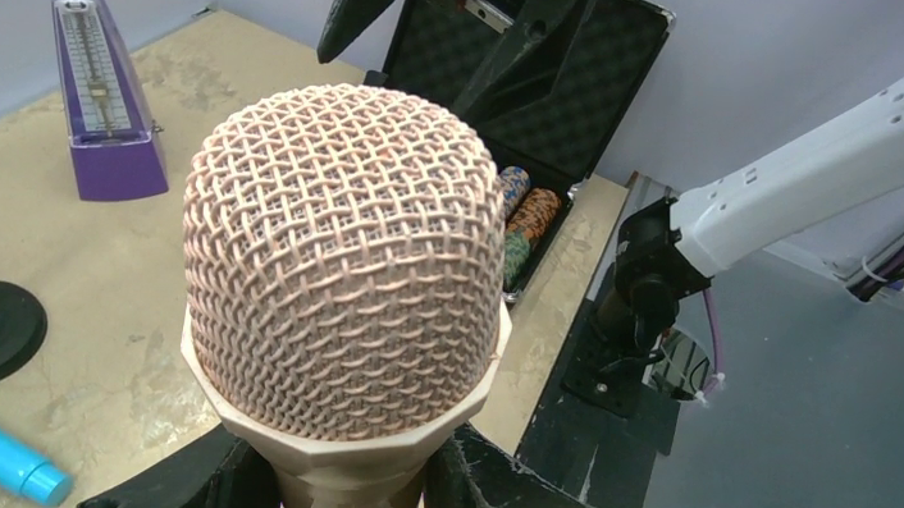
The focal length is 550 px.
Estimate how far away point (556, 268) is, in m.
0.638
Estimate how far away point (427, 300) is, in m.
0.070
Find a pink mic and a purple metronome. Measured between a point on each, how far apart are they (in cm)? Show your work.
Pink mic: pixel (346, 323), depth ≈ 6.8 cm
Purple metronome: pixel (117, 152), depth ≈ 56.6 cm
Difference in the image plane ≈ 31.5 cm
Depth difference = 56.6 − 6.8 = 49.8 cm
Total distance = √(difference in the image plane² + depth difference²) = √(31.5² + 49.8²) = 58.9 cm
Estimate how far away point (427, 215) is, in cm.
6.7
